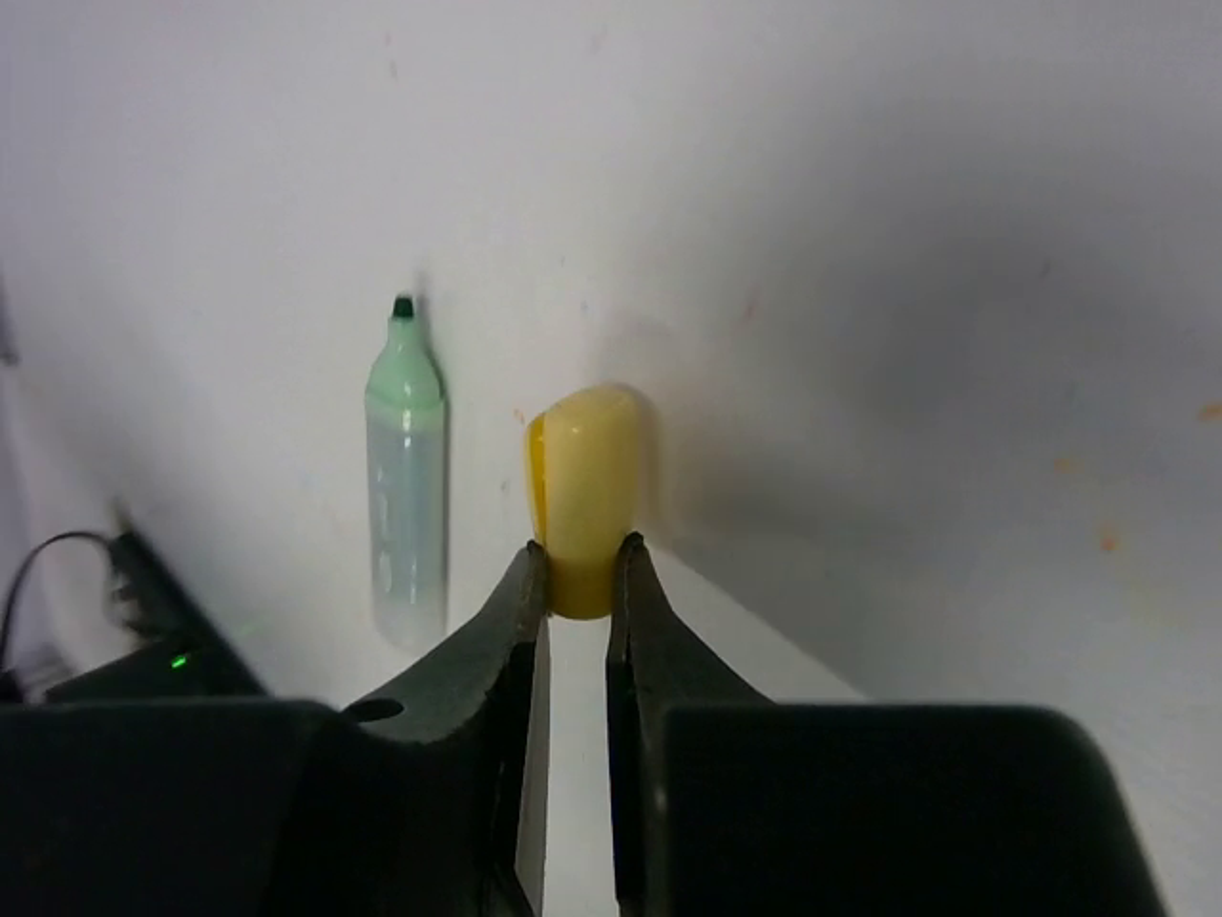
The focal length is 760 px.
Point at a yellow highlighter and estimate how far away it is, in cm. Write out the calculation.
Location: (583, 457)
Edge pixels: (582, 392), (582, 618)
Size in the image = 618 - 392 = 226 px
True size ≈ 4.2 cm
Distance from the camera = focal length · true size / size in the image = 760 · 4.2 / 226 = 14.1 cm
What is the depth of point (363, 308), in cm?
20.5
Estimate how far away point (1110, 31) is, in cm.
8.9
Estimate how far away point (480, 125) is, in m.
0.158
